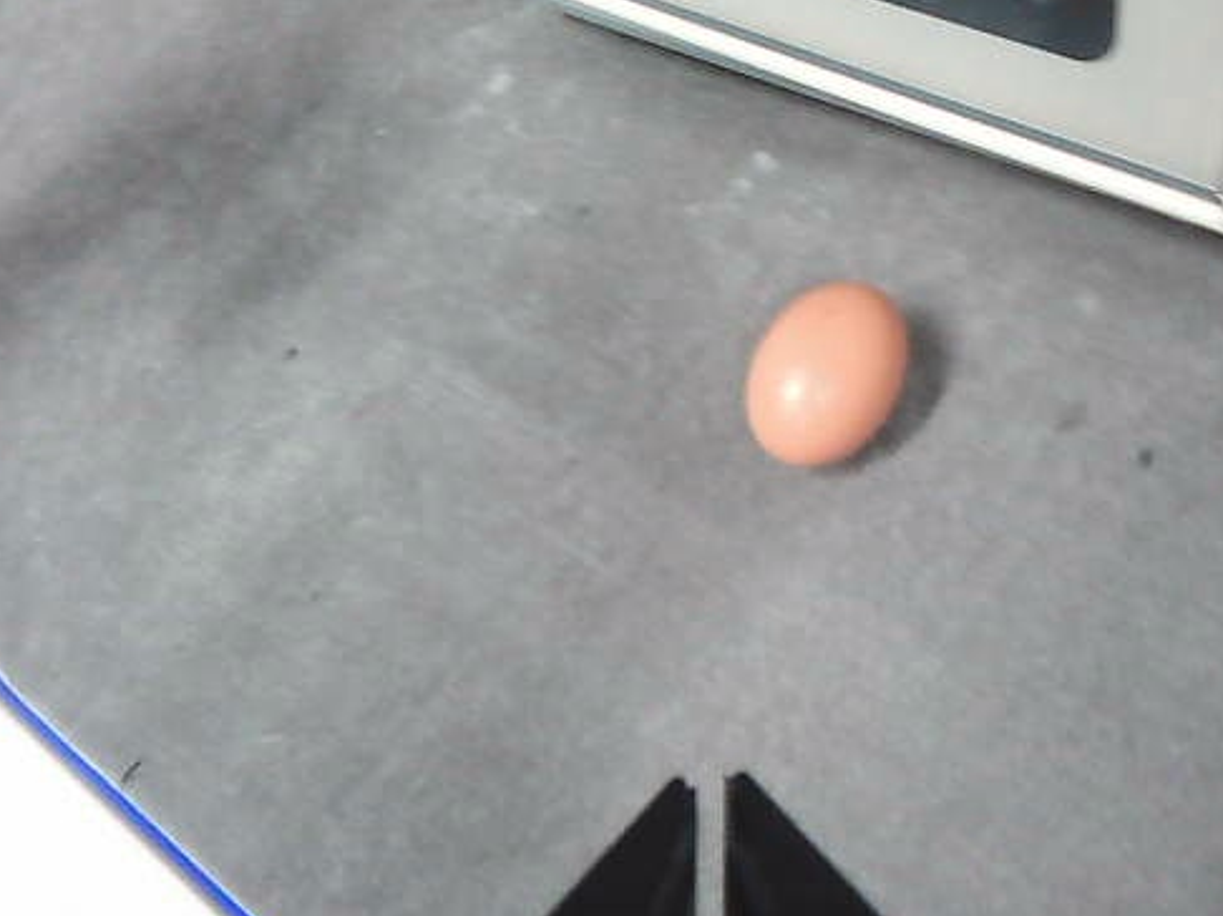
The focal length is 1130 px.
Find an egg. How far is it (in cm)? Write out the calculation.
Position in the image: (829, 373)
Opposite edges: (827, 285), (827, 464)
Apparent size = 464 − 285 = 179 px
Real size ≈ 5.3 cm
Depth = focal length × real size / apparent size = 1130 × 5.3 / 179 = 33.5 cm
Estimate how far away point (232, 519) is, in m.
0.403
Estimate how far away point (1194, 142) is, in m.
0.299
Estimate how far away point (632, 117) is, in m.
0.429
